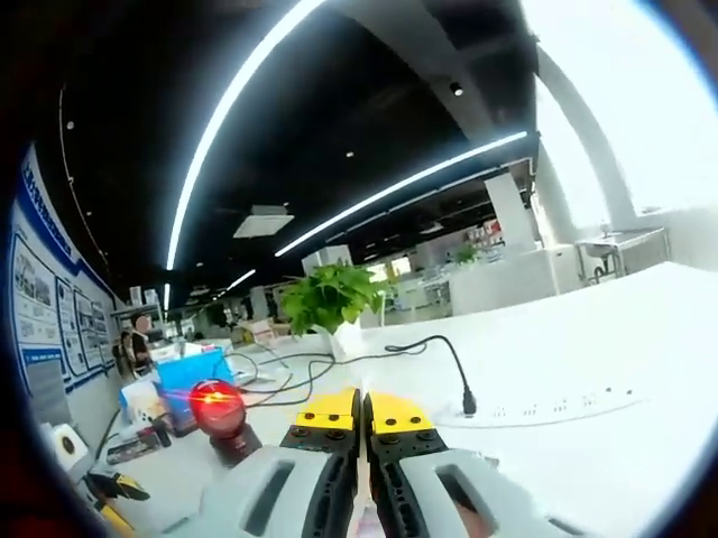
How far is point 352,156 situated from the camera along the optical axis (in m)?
2.975

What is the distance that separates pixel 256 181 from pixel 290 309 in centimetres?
295.1

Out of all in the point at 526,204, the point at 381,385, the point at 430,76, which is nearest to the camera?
the point at 381,385

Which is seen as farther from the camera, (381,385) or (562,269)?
(562,269)

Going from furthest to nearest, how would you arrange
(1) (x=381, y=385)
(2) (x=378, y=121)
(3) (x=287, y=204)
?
(3) (x=287, y=204)
(2) (x=378, y=121)
(1) (x=381, y=385)

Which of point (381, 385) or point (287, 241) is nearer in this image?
point (381, 385)

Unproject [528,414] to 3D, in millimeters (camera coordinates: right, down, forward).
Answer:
(193, 171, 213)

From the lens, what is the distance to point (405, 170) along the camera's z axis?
11.813 feet

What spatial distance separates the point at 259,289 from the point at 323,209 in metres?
2.653

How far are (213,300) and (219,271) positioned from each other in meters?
0.801

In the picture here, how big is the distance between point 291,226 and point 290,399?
4519 millimetres

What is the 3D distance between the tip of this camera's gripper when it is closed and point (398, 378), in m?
0.380

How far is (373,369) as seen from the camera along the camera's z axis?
0.564 m

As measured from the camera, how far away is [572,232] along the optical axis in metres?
2.828

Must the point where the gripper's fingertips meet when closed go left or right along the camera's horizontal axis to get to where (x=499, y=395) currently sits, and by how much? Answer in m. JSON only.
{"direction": "right", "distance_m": 0.174}

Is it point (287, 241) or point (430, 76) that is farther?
point (287, 241)

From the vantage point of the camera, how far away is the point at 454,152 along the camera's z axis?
3.263 meters

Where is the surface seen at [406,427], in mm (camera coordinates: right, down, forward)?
(11, 52, 69)

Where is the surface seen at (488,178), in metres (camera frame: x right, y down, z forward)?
(2.508, -2.146, 4.467)

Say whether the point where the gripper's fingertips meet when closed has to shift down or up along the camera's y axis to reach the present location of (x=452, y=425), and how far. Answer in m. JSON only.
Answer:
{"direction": "down", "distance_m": 0.141}

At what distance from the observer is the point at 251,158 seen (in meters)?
2.375

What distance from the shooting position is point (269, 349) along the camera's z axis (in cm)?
115.1

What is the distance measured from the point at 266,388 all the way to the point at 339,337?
28.4cm

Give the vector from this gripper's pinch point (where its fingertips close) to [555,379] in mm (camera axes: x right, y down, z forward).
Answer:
(256, 96, 122)

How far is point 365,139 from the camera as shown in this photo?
2.677 metres

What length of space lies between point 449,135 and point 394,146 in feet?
2.671

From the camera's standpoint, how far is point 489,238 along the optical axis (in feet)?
16.257
